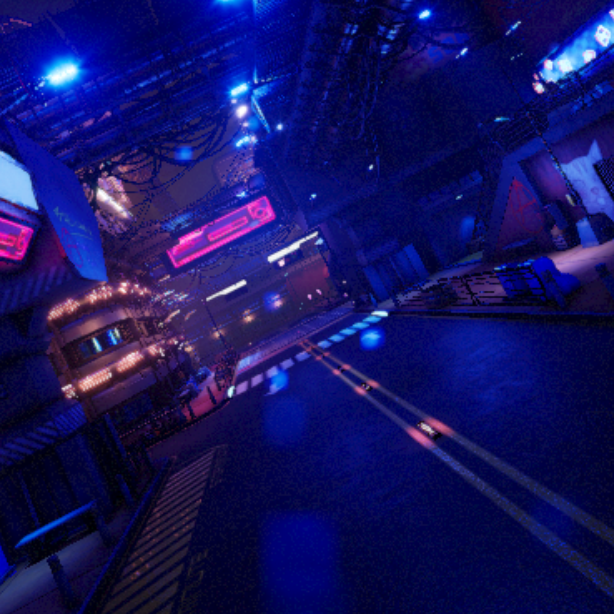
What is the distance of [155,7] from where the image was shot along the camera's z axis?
23878mm

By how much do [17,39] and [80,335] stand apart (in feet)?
58.1

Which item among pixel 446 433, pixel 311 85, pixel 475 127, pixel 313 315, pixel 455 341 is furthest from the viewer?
pixel 313 315

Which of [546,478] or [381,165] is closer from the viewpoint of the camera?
[546,478]

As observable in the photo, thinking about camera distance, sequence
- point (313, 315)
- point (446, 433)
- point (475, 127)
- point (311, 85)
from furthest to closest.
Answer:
point (313, 315) > point (475, 127) > point (311, 85) > point (446, 433)

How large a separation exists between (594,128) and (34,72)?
81.0ft

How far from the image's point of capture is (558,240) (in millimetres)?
23088

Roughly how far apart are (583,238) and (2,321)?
21.6 meters

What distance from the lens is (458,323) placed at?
2057 centimetres

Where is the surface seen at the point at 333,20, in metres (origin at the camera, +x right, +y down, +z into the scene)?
(1.03, -11.10, 19.35)

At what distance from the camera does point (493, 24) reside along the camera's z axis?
4080 centimetres

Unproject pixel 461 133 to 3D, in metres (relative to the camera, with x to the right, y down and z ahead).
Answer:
(11.62, -13.30, 39.87)

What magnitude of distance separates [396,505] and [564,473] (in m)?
2.73

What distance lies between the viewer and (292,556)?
9600 millimetres

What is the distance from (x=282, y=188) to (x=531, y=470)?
32.1m

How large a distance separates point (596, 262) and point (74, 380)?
27782 millimetres

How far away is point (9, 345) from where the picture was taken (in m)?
17.8

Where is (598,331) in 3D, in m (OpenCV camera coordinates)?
(6.44, 0.43, 12.65)

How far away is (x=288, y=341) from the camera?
46.9 m

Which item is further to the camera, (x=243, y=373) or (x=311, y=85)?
(x=243, y=373)

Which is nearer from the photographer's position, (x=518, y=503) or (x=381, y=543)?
(x=518, y=503)

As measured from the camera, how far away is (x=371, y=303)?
4007cm

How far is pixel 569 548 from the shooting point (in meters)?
6.64
